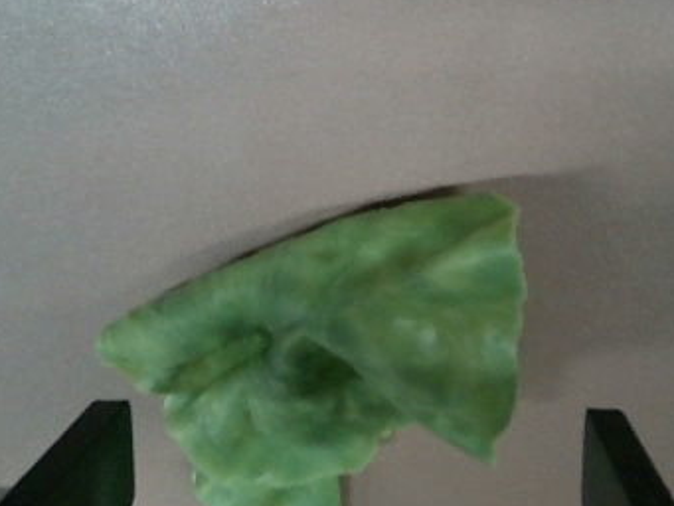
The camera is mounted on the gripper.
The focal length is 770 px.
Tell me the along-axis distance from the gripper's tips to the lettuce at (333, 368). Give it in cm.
Approx. 2.2 centimetres.

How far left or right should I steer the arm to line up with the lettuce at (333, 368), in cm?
Left by 0.8 centimetres.

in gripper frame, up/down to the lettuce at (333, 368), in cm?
Up by 0.8 centimetres.

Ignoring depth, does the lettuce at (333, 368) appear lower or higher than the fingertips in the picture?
Higher.

